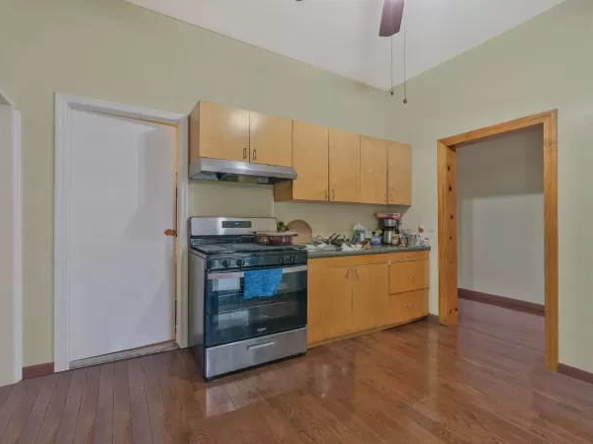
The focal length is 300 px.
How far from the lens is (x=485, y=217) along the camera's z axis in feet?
14.1

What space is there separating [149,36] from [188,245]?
5.91ft

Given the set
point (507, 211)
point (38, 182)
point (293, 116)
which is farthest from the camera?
point (507, 211)

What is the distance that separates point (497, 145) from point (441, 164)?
172cm

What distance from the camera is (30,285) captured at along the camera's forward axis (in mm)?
2284

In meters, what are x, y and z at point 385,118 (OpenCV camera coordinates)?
(1.22, -1.39, 3.90)

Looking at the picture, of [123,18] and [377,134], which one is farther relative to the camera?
[377,134]

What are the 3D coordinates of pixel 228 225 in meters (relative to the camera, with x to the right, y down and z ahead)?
(-0.61, 0.03, 2.83)

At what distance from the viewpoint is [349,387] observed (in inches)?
80.1

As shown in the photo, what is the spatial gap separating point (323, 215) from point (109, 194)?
80.5 inches

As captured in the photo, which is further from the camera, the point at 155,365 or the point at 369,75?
the point at 369,75

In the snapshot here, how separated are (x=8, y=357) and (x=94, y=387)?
610 mm

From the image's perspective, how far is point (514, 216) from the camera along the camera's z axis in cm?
394

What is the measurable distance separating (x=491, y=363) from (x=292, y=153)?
8.20ft

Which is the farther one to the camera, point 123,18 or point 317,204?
point 317,204

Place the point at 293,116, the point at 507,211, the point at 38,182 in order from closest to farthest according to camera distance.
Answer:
1. the point at 38,182
2. the point at 293,116
3. the point at 507,211

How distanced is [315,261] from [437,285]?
1591mm

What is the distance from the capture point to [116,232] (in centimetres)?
264

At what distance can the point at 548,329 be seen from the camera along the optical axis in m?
2.25

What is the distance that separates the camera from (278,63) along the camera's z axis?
318cm

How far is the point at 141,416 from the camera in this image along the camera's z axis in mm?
1813

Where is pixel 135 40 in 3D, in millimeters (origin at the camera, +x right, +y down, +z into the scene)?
(-1305, -1496, 2568)

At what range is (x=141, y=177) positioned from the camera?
2734 millimetres
